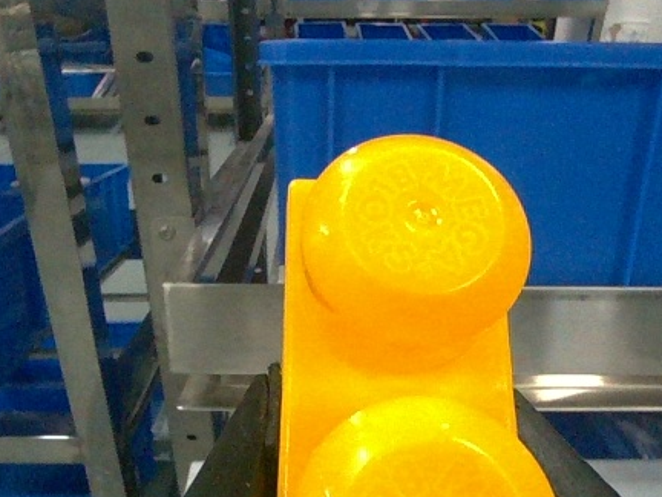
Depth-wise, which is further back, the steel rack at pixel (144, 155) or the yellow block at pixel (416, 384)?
The steel rack, it's more distant.
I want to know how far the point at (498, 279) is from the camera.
Roughly 67 mm from the viewpoint.
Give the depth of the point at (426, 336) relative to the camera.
70 mm.
